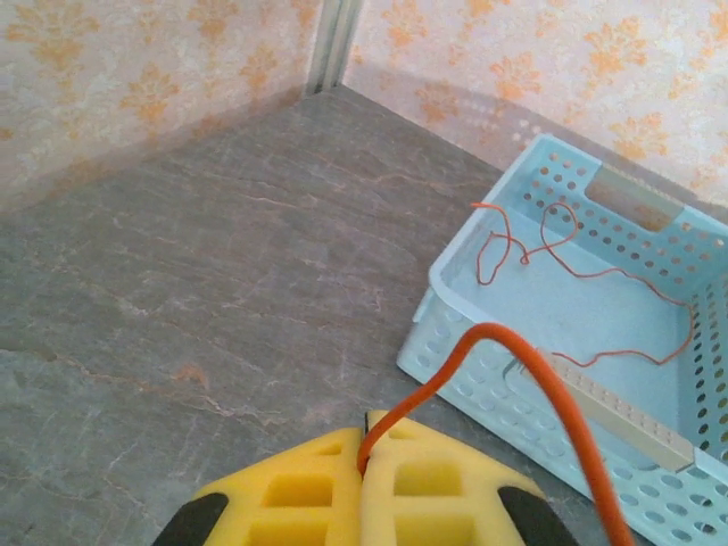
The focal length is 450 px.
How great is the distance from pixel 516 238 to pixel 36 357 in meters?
0.389

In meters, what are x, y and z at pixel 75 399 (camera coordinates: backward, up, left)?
(-0.222, -0.063, 0.142)

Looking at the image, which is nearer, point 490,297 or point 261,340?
point 261,340

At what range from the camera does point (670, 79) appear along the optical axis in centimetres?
42.0

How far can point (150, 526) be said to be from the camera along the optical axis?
194mm

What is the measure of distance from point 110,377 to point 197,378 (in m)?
0.044

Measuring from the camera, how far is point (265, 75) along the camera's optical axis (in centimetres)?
49.6

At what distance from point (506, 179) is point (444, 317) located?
0.491ft

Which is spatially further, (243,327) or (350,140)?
(350,140)

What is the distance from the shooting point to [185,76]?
1.313 feet

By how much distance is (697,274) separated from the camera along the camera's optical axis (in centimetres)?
41.3

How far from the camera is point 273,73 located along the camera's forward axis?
505mm

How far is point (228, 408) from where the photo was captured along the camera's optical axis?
241mm

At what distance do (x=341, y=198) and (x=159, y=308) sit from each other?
0.631ft

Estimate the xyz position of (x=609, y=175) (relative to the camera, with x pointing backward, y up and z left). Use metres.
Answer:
(-0.414, 0.092, -0.234)

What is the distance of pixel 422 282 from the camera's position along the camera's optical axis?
1.169 feet

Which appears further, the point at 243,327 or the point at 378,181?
the point at 378,181
